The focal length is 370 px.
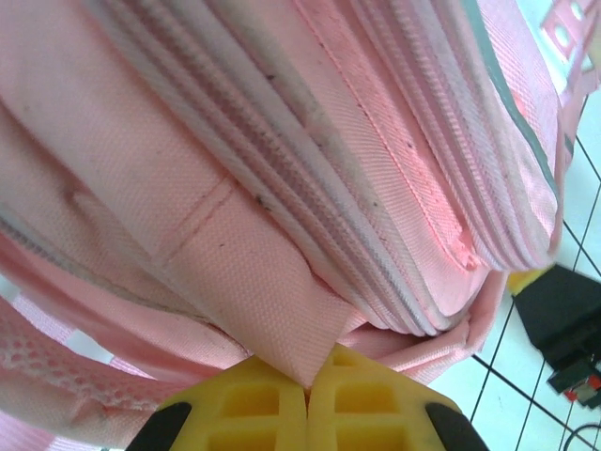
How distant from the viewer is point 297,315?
75 mm

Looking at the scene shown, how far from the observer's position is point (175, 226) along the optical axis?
6.8cm

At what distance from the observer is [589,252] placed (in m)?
0.475

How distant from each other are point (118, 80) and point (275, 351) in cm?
5.8

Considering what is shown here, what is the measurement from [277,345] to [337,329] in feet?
0.051

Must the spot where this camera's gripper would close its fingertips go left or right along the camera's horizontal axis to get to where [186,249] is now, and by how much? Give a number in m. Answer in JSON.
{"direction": "left", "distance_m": 0.022}

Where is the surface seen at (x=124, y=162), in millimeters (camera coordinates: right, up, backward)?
(-31, 12, -66)

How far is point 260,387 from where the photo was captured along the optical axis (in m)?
0.070

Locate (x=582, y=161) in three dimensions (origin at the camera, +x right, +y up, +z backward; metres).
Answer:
(0.352, 0.082, -0.455)

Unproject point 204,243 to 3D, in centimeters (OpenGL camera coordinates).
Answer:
(-1.8, -0.3, -6.9)

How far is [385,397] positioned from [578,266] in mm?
516

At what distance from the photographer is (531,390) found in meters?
0.410

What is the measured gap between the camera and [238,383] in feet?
0.231

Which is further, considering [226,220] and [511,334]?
[511,334]

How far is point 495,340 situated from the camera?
36.7cm

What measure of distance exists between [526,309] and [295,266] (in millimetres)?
233

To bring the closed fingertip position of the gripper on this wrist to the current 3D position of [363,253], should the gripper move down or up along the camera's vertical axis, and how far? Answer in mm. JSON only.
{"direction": "up", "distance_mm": 29}

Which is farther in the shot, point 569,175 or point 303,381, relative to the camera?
point 569,175

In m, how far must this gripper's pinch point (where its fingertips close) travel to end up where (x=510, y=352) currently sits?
0.376

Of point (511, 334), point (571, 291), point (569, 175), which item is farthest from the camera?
point (569, 175)

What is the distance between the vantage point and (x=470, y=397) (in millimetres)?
348

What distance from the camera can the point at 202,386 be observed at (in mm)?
69

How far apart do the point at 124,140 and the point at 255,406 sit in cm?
5.5

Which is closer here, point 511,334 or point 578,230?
point 511,334

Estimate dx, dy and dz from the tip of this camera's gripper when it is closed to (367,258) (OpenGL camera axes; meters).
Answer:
(0.013, 0.028, 0.014)

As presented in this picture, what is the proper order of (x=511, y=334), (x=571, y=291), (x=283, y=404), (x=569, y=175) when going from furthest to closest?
(x=569, y=175), (x=511, y=334), (x=571, y=291), (x=283, y=404)
